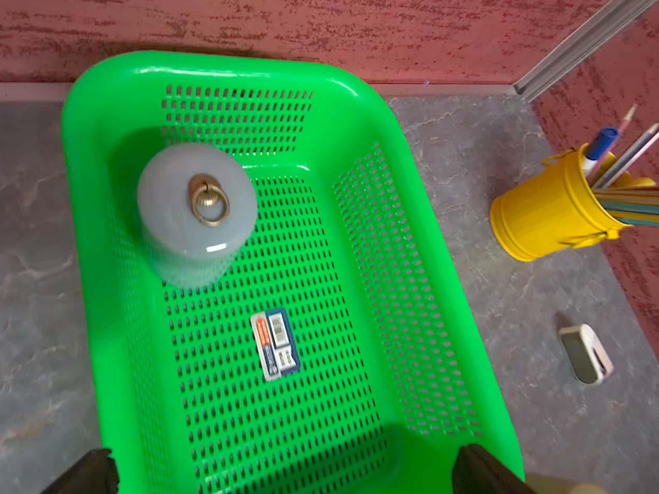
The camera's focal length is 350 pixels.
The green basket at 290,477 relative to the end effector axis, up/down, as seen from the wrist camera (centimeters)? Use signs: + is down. 18.6
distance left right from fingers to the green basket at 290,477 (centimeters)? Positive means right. 0.5
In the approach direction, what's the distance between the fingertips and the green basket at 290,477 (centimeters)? 12.1
